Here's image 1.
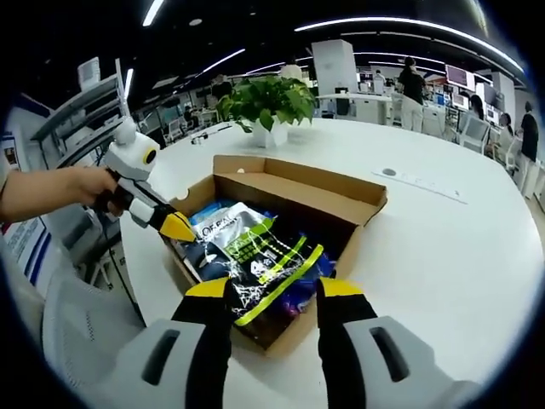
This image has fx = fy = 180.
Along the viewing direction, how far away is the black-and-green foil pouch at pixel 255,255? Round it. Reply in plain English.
The distance between the lens and the black-and-green foil pouch at pixel 255,255 is 19cm.

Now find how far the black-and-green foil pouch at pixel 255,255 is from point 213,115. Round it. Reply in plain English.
A straight line from point 213,115 to the black-and-green foil pouch at pixel 255,255 would be 557cm long.

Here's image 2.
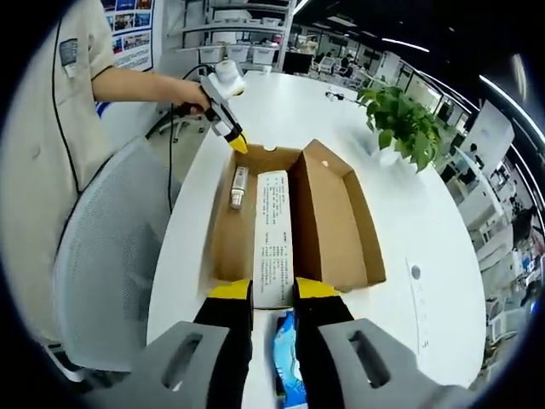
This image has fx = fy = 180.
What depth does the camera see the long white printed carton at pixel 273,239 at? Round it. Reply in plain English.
Measured from the camera, the long white printed carton at pixel 273,239 is 13cm away.

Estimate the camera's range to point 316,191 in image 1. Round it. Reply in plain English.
Point 316,191 in image 1 lies at roughly 32cm from the camera.

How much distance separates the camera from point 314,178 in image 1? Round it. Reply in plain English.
The depth at point 314,178 in image 1 is 36cm.

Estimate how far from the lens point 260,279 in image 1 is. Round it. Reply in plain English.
Seen from the camera, point 260,279 in image 1 lies at a depth of 17cm.

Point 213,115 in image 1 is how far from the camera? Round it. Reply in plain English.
Point 213,115 in image 1 sits 476cm from the camera.

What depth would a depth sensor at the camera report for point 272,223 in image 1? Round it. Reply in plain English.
Point 272,223 in image 1 lies at roughly 23cm from the camera.

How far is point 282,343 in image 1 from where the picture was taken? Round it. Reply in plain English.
The camera is separated from point 282,343 in image 1 by 16cm.

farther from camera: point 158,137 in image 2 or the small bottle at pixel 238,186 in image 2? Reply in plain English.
For point 158,137 in image 2 versus the small bottle at pixel 238,186 in image 2, the deeper object is point 158,137 in image 2.

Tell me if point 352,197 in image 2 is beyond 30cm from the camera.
yes

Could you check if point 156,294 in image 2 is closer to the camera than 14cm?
no

